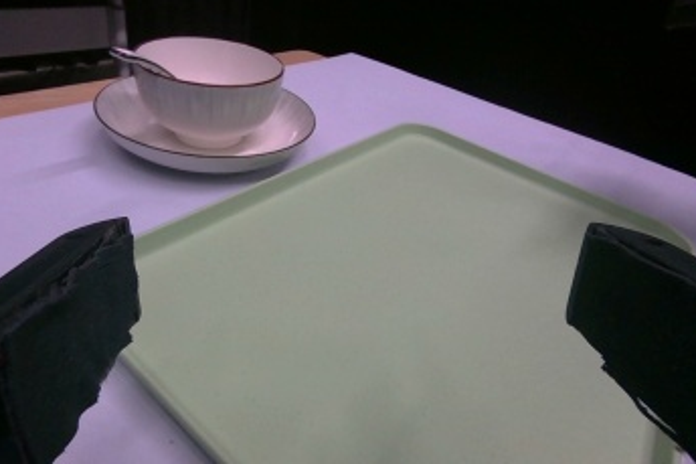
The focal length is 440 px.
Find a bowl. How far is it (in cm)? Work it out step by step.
Location: (211, 104)
Endpoints: (135, 82), (276, 102)
Size in pixels = sqrt((276 - 135)**2 + (102 - 82)**2) = 142 px
True size ~ 10.2 cm
Distance = focal length * true size / size in pixels = 440 * 10.2 / 142 = 31.6 cm
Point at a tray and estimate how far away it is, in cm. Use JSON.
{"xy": [355, 337], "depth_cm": 22.7}
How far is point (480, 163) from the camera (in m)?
0.432
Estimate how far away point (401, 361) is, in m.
0.219
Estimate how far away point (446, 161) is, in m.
0.425
